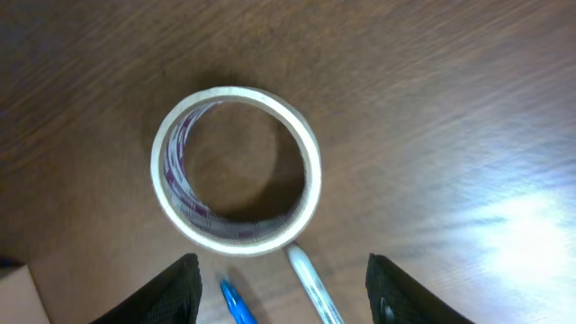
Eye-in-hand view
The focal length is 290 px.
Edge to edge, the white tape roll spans 91 mm.
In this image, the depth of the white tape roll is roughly 169 mm.
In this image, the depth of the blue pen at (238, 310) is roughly 192 mm.
